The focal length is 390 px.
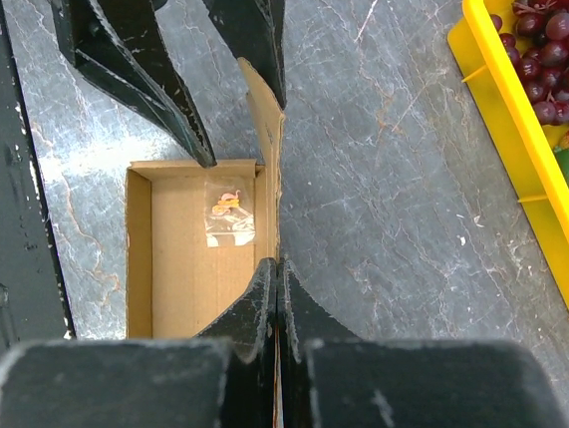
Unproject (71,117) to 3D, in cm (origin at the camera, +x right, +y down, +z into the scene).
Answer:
(-17.7, -8.0, 32.1)

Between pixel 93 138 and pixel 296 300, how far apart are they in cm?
28.7

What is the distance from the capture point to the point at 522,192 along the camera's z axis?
14.32 inches

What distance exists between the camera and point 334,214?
349mm

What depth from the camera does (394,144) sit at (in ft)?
1.19

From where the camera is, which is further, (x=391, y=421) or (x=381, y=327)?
(x=381, y=327)

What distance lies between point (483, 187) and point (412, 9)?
7.17 inches

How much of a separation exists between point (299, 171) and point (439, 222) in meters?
0.14

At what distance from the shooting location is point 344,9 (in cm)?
36.1

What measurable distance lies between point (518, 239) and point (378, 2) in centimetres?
26.3

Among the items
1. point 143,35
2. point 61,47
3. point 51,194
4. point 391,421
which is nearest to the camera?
point 391,421

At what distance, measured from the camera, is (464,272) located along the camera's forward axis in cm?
36.5

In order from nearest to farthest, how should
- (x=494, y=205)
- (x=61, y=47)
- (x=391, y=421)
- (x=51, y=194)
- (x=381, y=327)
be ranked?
(x=391, y=421) < (x=61, y=47) < (x=51, y=194) < (x=381, y=327) < (x=494, y=205)

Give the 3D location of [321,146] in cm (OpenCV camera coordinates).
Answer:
(3.3, -6.1, 35.1)

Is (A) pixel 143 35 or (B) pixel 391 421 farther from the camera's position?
(A) pixel 143 35

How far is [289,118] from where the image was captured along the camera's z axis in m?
0.35

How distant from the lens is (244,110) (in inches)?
13.49

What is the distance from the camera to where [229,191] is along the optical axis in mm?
329

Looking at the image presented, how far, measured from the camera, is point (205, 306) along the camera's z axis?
1.072 feet

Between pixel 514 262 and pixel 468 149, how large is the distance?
0.388 feet

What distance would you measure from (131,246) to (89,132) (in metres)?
0.12

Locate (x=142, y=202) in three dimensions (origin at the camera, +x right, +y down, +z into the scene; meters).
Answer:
(-0.111, -0.009, 0.301)

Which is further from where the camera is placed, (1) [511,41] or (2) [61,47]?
(1) [511,41]
